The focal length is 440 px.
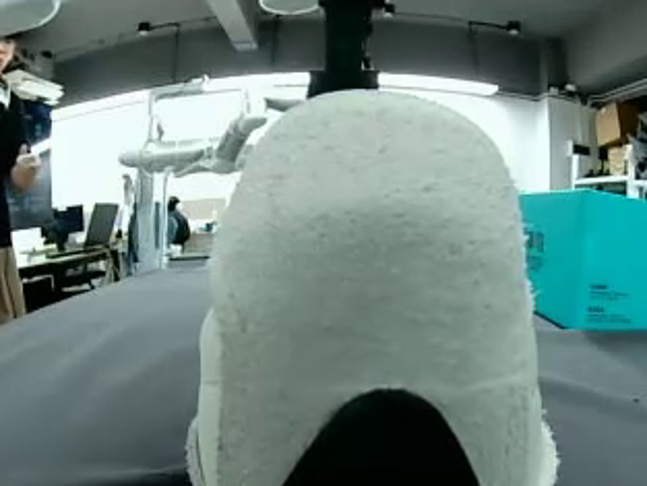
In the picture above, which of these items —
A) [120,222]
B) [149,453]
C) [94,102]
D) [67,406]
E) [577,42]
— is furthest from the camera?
[94,102]

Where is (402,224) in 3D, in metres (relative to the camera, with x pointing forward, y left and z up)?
(0.073, -0.013, 0.003)

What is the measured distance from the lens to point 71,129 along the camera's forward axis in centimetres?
480.4

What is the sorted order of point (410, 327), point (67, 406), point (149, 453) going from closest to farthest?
point (410, 327) → point (149, 453) → point (67, 406)

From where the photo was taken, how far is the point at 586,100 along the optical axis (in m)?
4.561

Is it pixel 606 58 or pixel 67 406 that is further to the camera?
pixel 606 58

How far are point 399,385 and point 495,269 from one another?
26 mm

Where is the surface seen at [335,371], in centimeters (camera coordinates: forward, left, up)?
(6.8, -0.2, -2.1)

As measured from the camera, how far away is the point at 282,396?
0.225ft

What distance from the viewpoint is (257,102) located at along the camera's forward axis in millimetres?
1537

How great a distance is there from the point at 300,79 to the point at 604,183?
11.569ft

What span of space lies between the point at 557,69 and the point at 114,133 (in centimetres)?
538.1

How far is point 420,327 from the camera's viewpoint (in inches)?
2.67

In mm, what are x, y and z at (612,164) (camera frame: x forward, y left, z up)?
(3993, -3091, 1053)

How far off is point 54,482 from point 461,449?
0.168 meters

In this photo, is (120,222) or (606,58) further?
(606,58)

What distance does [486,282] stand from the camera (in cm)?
7.0

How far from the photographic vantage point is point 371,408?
6.4 centimetres

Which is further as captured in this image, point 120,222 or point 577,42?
point 577,42

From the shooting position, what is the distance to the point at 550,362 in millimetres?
277

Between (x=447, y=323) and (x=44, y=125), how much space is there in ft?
10.491

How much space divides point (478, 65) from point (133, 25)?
158.42 inches

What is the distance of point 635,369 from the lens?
0.253 m
